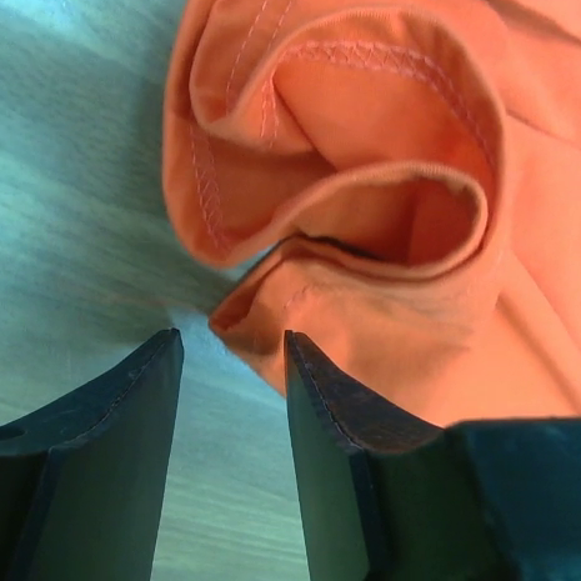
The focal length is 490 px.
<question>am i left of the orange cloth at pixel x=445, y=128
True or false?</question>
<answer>True</answer>
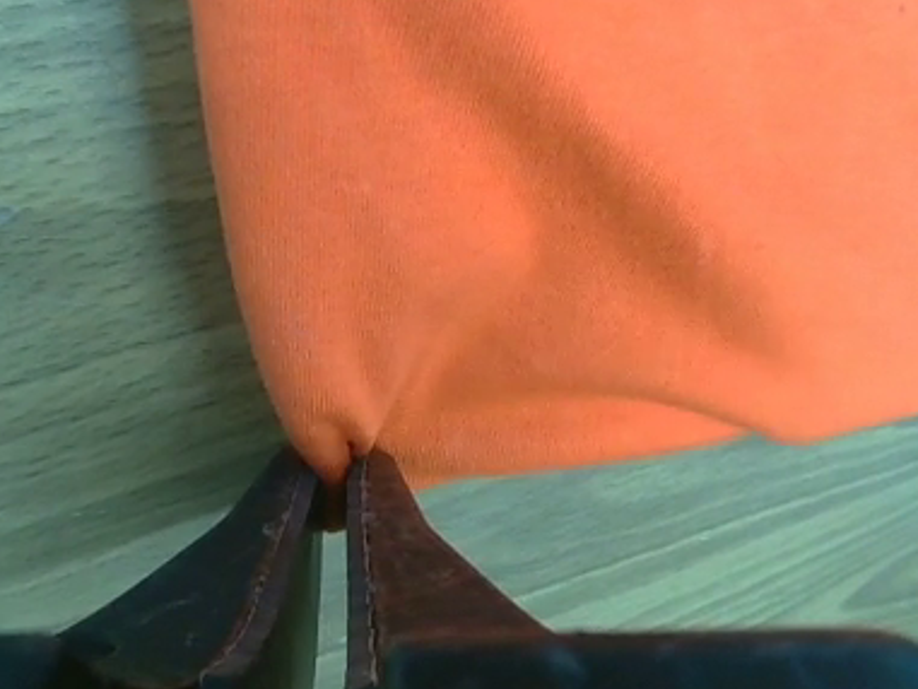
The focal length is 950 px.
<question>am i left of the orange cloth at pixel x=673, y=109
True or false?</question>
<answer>True</answer>
